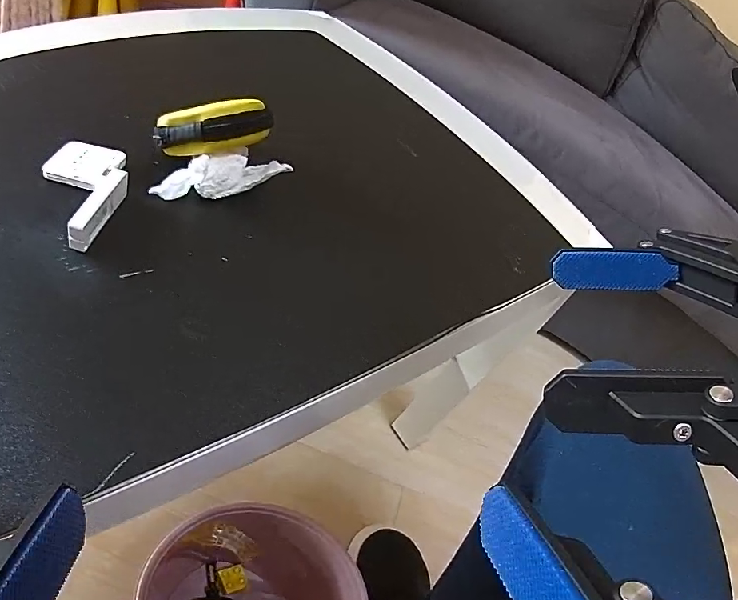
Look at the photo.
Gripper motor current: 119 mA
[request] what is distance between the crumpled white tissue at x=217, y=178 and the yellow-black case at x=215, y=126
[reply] 0.033 m
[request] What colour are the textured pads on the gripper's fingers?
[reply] Blue
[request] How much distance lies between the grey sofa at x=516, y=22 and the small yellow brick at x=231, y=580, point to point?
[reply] 1.304 m
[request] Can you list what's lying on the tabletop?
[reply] Yellow-and-black case, crumpled tissue, white L-shaped object
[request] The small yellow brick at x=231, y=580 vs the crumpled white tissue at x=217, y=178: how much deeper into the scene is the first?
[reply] 0.230 m
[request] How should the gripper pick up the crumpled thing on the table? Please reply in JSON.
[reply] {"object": "crumpled white tissue", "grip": "light pinch near the middle", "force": "low", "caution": "it is thin and may tear"}
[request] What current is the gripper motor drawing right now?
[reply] The gripper motor is drawing 119 mA.
